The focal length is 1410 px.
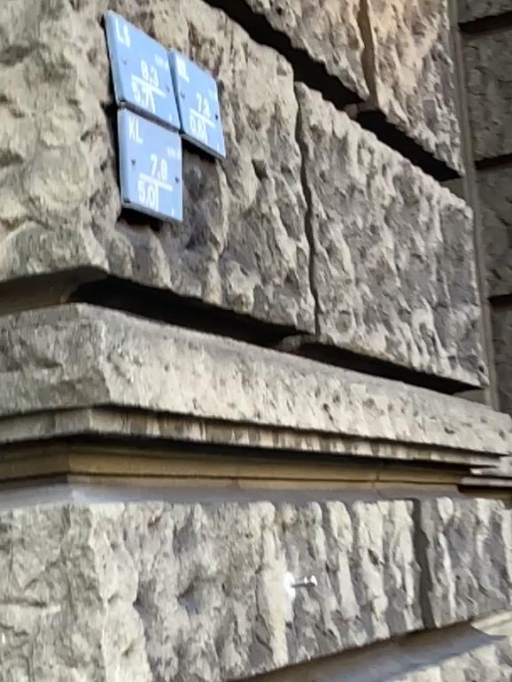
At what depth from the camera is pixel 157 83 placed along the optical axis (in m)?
1.85

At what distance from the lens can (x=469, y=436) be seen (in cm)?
301

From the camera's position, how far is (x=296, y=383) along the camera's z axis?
2.13 m

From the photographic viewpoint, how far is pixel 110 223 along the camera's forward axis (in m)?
1.70

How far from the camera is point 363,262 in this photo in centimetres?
256

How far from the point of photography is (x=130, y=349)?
174 cm

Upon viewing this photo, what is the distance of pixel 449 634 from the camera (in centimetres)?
281

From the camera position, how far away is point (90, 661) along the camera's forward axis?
1.56 metres

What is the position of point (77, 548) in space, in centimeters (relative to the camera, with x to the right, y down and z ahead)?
(-20, 23, 158)

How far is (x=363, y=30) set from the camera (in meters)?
2.85

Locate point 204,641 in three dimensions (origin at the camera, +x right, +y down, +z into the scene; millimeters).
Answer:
(-66, 383, 1786)
